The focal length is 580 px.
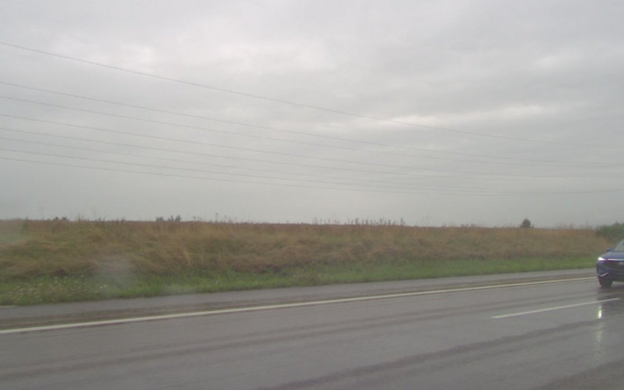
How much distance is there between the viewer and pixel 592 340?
8.34 metres

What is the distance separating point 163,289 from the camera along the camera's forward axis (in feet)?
48.4

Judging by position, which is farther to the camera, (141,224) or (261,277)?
(141,224)

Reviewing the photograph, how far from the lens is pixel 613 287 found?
56.9ft

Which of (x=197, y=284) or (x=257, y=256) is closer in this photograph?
(x=197, y=284)

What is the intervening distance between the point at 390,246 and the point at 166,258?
453 inches

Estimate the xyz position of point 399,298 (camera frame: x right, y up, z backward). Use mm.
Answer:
(2048, -2346, -13607)

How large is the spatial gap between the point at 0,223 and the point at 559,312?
19.6 meters

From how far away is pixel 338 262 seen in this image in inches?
909

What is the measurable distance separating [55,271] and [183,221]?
1084 cm

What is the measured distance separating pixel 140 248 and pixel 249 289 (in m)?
4.84

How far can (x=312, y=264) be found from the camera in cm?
2214

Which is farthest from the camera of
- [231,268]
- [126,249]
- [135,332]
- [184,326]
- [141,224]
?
[141,224]

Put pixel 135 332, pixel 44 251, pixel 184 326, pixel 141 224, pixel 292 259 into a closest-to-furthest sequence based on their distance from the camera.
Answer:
pixel 135 332, pixel 184 326, pixel 44 251, pixel 292 259, pixel 141 224

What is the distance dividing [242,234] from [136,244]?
19.2 ft

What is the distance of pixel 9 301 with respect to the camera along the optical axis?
41.9 ft

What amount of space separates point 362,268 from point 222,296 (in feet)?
33.1

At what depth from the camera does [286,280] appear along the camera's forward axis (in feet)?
57.8

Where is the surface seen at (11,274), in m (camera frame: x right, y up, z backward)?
(-8.07, -2.05, -15.12)

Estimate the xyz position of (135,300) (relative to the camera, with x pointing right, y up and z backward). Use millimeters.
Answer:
(-3985, -2300, -12782)

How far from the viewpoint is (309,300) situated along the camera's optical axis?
13.1m

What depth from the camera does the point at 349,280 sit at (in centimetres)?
1932

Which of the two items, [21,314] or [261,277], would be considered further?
[261,277]
